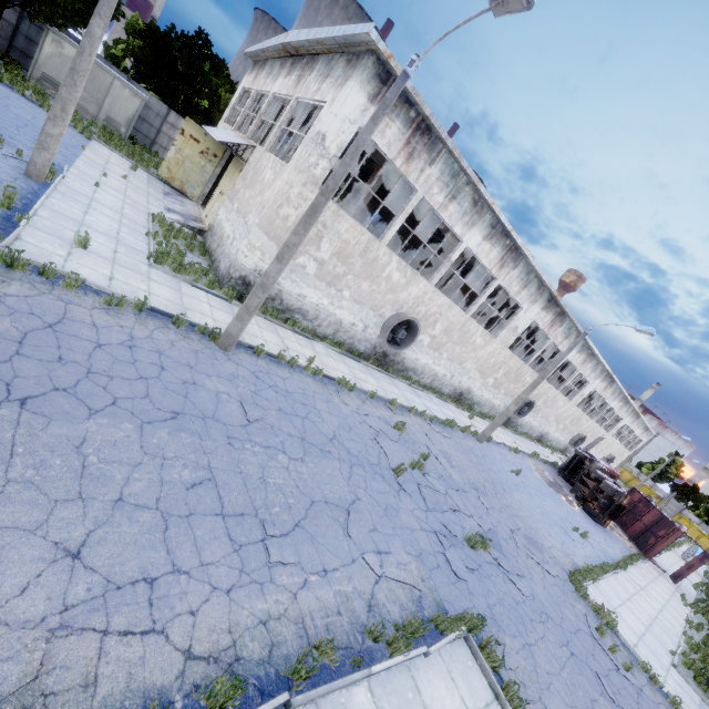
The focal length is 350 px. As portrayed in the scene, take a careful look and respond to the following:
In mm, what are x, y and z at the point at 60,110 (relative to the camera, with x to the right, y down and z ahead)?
(-8965, -7445, 10805)

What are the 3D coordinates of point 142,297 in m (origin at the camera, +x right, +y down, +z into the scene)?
(-5.96, -1.60, 9.95)

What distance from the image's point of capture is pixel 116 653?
3785mm

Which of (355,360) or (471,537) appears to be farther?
(355,360)

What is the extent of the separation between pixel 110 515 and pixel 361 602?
4408mm

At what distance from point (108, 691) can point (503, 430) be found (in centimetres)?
3111

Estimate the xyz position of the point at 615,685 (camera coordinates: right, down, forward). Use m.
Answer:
(7.01, 8.89, 9.53)

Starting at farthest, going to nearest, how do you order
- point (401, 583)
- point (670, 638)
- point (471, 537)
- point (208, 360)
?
1. point (670, 638)
2. point (471, 537)
3. point (208, 360)
4. point (401, 583)

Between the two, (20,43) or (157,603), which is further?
(20,43)

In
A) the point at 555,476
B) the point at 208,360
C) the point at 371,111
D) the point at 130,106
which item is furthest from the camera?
the point at 555,476

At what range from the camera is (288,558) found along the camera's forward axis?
6070 millimetres

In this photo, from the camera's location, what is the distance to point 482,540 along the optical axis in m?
10.5

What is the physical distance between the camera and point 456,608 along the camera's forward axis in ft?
25.9

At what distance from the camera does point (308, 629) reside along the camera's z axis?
534 cm

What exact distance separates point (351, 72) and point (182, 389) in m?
12.1

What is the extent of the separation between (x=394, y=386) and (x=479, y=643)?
42.0ft

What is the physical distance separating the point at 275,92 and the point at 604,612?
26.5 meters

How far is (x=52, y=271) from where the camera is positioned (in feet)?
25.8

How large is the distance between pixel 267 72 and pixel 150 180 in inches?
371

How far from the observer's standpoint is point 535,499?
19375mm

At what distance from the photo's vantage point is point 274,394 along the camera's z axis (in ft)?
33.8

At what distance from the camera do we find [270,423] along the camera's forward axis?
9.02 m

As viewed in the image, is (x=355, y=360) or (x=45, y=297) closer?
(x=45, y=297)
